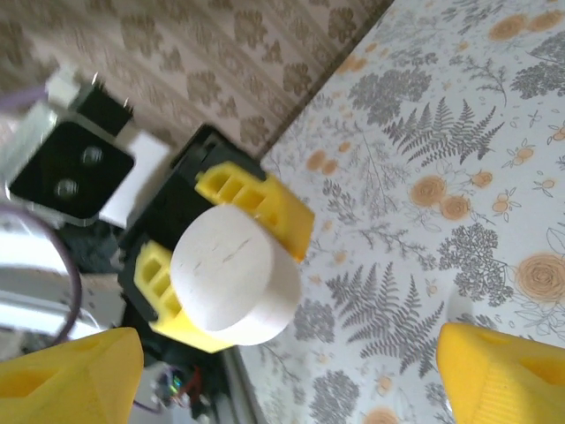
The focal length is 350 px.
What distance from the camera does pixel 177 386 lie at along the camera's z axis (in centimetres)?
50.1

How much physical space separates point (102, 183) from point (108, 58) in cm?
54.2

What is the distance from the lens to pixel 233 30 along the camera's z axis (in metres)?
0.64

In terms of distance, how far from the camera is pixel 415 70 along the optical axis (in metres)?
0.51

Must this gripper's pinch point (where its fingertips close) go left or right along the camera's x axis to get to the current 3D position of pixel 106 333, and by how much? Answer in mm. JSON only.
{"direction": "left", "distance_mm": 46}

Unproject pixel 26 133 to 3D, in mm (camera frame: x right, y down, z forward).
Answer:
(-106, -32, 139)

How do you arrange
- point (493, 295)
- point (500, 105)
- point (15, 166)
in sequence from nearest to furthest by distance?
point (15, 166) → point (493, 295) → point (500, 105)

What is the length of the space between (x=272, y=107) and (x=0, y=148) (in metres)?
0.63

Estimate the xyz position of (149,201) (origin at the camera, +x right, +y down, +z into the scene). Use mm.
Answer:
(-70, -5, 178)

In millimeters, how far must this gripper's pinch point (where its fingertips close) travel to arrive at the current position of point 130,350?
42

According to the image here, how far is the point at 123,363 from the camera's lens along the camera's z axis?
0.279ft

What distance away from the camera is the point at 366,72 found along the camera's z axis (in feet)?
1.94

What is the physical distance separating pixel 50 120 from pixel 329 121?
508mm

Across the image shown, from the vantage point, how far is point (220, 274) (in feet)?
0.38

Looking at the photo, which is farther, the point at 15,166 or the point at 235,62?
the point at 235,62

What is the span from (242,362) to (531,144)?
42.4 centimetres

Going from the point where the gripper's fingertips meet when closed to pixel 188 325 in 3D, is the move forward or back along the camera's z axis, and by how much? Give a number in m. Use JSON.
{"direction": "forward", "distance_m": 0.043}

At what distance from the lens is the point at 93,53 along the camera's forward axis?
1.879 feet

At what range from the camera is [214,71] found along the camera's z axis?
2.166 feet

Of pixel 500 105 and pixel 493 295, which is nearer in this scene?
pixel 493 295

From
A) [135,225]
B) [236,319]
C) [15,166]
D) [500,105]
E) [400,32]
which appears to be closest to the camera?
[236,319]

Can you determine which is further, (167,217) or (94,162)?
(167,217)

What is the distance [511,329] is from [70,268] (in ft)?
1.15

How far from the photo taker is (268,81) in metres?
0.71

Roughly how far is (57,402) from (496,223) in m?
0.36

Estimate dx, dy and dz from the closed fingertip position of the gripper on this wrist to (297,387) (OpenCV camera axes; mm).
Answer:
(13, 162, 293)

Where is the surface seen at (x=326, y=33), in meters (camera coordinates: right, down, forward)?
(0.085, -0.368, 0.706)
